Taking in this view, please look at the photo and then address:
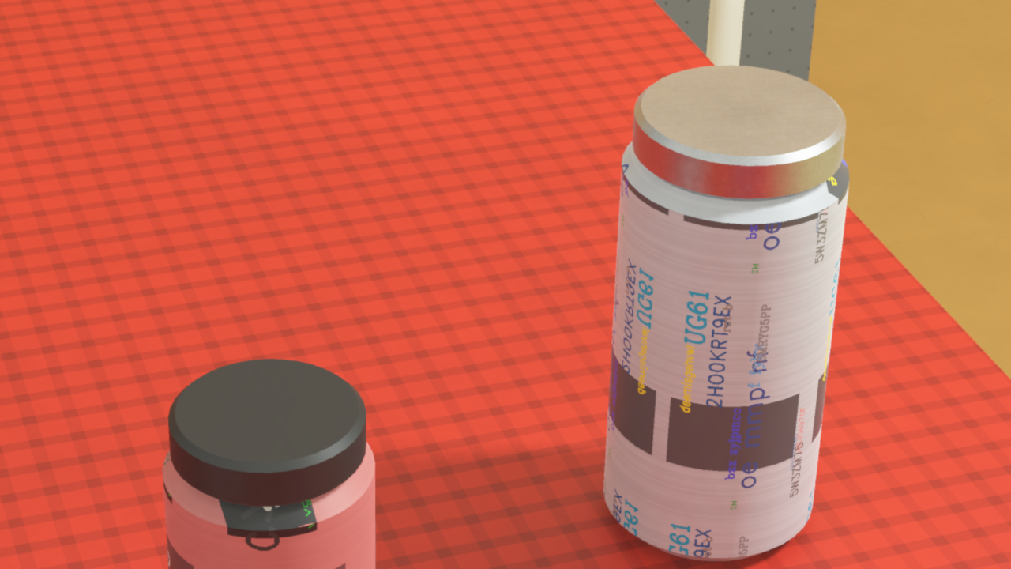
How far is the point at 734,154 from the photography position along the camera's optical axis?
70.4 centimetres

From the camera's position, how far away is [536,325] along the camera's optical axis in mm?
902

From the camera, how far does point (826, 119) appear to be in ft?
2.376

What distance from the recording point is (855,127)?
2.361m

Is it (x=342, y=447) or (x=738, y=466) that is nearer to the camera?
(x=342, y=447)

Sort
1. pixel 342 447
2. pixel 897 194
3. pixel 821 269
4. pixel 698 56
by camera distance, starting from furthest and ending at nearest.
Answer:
1. pixel 897 194
2. pixel 698 56
3. pixel 821 269
4. pixel 342 447

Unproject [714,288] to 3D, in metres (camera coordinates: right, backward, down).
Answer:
(0.063, -0.722, 0.001)

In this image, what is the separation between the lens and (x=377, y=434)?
83.9cm

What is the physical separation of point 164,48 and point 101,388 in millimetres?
278

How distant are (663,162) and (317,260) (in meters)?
0.256

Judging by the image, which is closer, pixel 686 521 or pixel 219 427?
pixel 219 427

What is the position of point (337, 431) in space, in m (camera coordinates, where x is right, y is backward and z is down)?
(-0.047, -0.673, 0.041)

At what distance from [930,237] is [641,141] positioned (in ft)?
4.917

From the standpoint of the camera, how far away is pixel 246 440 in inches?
26.29

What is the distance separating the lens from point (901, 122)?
237.4 centimetres

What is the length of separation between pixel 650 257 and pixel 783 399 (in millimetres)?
64

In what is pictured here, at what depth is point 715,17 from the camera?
1.995 meters
